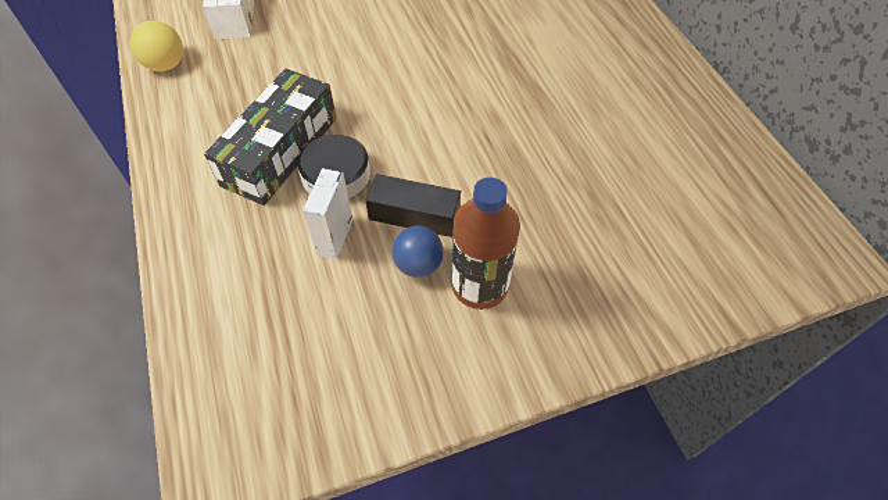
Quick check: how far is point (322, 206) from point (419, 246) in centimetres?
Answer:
10.8
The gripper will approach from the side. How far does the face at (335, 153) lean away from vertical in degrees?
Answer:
90
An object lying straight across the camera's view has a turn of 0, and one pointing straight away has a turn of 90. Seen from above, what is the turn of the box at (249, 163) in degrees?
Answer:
64
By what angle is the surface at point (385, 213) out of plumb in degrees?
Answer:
0
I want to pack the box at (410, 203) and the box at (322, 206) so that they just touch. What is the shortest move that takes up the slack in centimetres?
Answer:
1.9
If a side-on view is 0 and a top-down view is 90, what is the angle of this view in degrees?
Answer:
57
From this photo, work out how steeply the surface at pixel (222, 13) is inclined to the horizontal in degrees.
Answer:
89
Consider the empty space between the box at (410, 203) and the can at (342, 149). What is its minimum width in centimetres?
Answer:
1.8
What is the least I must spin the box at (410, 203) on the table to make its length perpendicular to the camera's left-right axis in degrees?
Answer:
76
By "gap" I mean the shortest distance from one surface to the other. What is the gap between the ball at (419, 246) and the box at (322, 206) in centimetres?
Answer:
6.4
